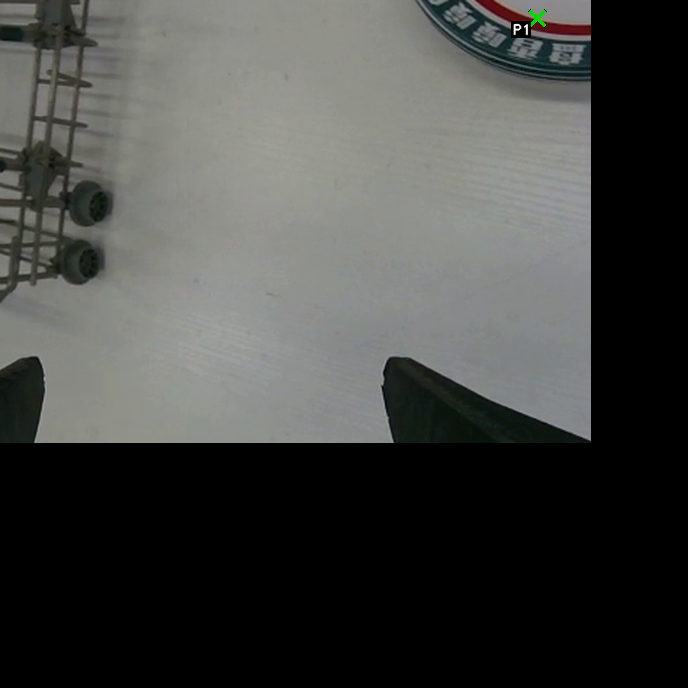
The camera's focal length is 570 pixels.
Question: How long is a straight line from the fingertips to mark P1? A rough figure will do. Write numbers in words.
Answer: Eleven inches.

